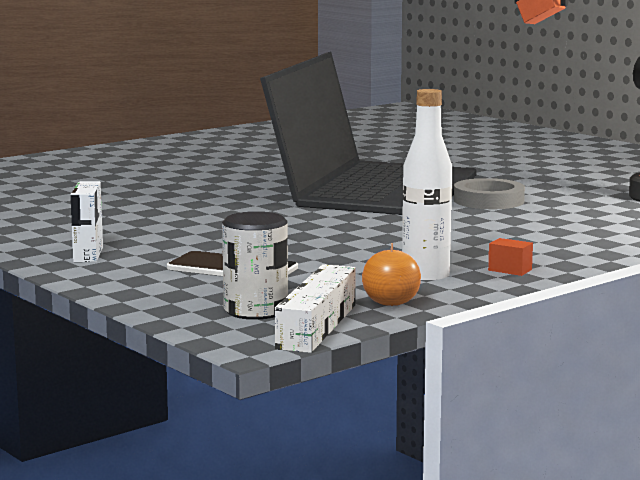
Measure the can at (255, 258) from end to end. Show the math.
Real size ≈ 12.4 cm
Edges: (255, 211), (255, 319)
Size in the image = 319 - 211 = 108 px
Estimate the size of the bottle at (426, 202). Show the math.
Real size ≈ 23.4 cm
Edges: (425, 279), (429, 89)
Size in the image = √((429 - 425)² + (279 - 89)²) = 190 px
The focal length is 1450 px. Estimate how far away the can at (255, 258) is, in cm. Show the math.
Depth = focal length × real size / size in the image = 1450 × 12.4 / 108 = 166.5 cm
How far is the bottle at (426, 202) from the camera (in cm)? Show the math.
Depth = focal length × real size / size in the image = 1450 × 23.4 / 190 = 178.6 cm
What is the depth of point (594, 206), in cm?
217.7
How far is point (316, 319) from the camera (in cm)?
153.9
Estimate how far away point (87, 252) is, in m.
1.872
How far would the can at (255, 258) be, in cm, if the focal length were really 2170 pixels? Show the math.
Depth = focal length × real size / size in the image = 2170 × 12.4 / 108 = 249.1 cm
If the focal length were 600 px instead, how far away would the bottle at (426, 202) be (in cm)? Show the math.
Depth = focal length × real size / size in the image = 600 × 23.4 / 190 = 73.9 cm
